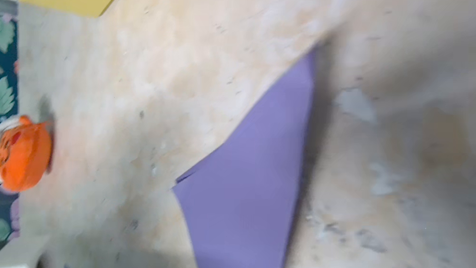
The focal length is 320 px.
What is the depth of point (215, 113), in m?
0.197
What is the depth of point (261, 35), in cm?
17.2
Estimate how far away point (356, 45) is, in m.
0.133
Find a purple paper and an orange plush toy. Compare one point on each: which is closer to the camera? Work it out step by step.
Purple paper: pixel (237, 195), depth ≈ 17.9 cm
Orange plush toy: pixel (14, 147), depth ≈ 41.8 cm
Comparison: 17.9 < 41.8
Closer: purple paper
